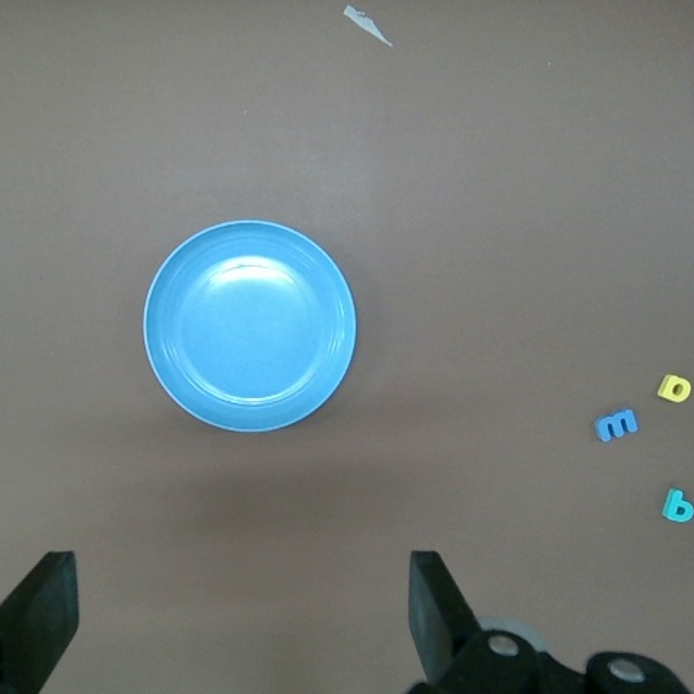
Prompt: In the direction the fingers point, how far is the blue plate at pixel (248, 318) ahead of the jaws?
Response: 38.7 centimetres

